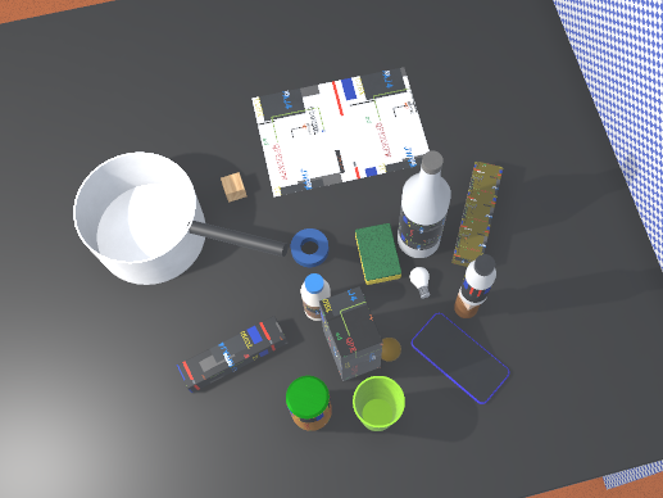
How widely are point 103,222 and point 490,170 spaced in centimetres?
69.4

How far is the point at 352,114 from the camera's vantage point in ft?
5.187

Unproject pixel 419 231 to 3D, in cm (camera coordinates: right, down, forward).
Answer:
(14.4, -2.8, 136.1)

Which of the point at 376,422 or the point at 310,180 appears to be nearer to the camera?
the point at 376,422

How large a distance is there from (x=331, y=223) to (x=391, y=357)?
0.273m

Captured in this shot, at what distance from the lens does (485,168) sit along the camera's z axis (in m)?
1.488

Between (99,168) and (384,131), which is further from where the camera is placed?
(384,131)

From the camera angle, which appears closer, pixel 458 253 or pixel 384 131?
pixel 458 253

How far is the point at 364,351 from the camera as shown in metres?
1.261

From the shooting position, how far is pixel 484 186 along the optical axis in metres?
1.476

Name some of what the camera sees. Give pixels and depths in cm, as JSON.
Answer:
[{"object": "bottle", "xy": [313, 294], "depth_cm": 133.4}, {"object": "cup", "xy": [378, 402], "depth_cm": 138.1}, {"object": "box", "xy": [477, 213], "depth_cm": 145.8}]

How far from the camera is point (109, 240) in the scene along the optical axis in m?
1.500

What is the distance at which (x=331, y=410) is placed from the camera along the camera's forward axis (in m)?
1.368

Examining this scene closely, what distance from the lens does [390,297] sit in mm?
1450

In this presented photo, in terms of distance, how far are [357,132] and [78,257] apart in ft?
1.792

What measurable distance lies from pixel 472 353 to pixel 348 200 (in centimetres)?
35.3

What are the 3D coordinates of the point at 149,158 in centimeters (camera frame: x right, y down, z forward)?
(-30.9, -15.4, 144.8)

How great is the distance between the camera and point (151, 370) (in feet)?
4.649
